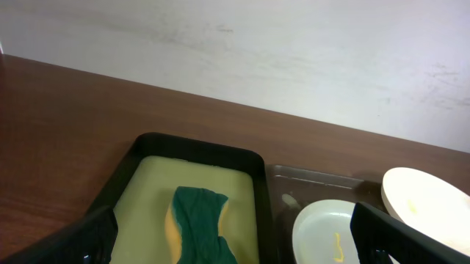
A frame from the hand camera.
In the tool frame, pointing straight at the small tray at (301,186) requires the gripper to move down.
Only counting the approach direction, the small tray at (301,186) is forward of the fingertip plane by 24 cm.
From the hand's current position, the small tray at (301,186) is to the right.
